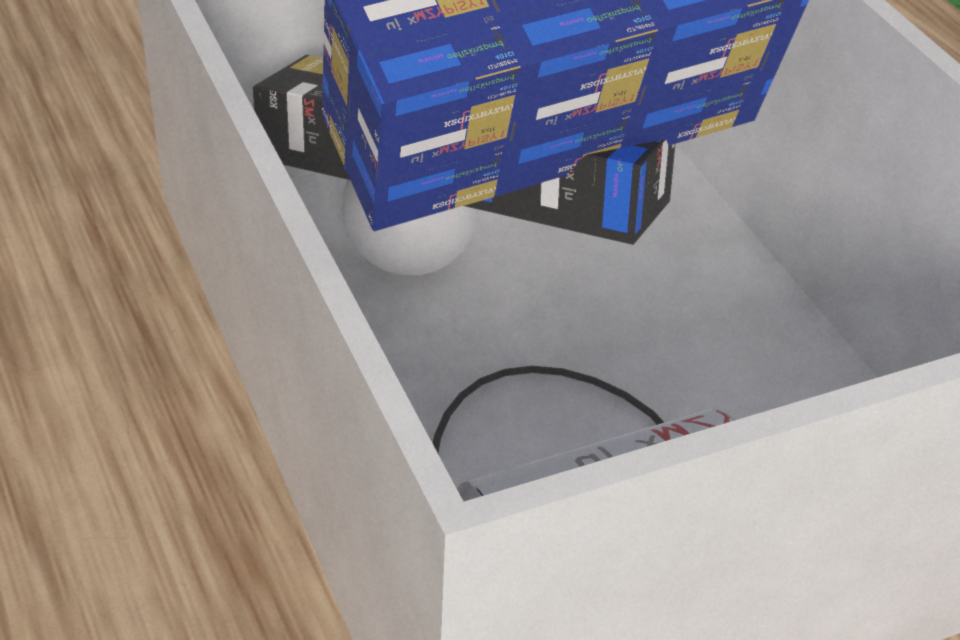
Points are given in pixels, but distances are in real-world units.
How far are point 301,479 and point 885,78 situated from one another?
314mm

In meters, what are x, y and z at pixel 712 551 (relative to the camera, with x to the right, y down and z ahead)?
(0.078, 0.078, 0.492)

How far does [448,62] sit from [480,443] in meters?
0.199

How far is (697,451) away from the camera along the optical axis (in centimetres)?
45.5

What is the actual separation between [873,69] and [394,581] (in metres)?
0.333

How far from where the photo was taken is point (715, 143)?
817 millimetres

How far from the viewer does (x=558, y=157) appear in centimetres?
62.7

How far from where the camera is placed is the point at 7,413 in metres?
0.685

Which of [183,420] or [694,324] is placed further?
[694,324]

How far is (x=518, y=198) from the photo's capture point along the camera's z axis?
659 mm

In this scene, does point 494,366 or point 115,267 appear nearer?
point 494,366

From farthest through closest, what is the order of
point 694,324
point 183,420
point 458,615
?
point 694,324 > point 183,420 > point 458,615

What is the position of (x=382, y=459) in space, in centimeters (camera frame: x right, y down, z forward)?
(-3.2, 4.5, 47.6)

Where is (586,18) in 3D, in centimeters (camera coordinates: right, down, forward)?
(4.1, -11.7, 57.1)

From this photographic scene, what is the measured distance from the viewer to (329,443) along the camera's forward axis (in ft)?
1.802

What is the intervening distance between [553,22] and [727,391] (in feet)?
0.741

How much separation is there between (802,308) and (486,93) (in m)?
0.268

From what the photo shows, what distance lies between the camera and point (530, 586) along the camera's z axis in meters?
0.462

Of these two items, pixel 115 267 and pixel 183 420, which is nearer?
pixel 183 420

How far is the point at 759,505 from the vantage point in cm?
48.5

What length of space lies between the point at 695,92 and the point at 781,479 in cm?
20.8

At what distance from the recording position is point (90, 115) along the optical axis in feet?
2.830

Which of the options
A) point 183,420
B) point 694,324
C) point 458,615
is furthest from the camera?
point 694,324
